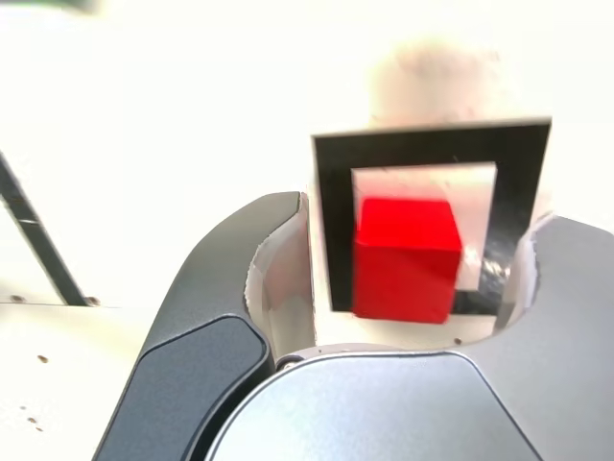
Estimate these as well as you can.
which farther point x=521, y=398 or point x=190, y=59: Point x=190, y=59.
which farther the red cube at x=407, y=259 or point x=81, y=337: Point x=81, y=337.
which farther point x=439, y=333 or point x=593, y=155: Point x=439, y=333.
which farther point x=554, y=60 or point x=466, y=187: Point x=466, y=187.
